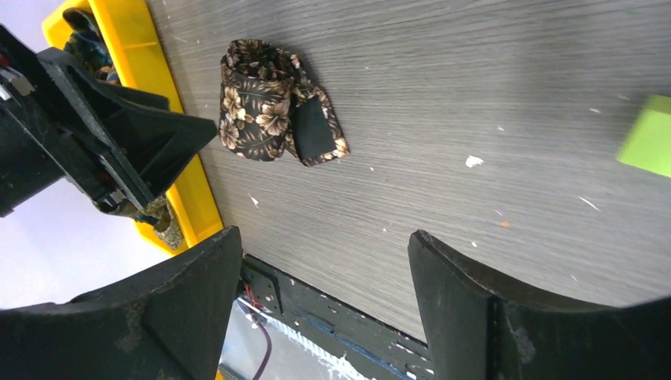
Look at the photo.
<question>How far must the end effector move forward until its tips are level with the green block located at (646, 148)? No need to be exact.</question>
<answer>0.02 m</answer>
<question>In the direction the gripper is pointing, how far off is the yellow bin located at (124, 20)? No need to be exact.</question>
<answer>0.31 m</answer>
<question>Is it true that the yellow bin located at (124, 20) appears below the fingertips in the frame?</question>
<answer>no</answer>
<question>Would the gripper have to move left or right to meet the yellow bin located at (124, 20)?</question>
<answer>left</answer>
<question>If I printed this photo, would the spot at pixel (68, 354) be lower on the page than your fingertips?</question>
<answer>yes</answer>
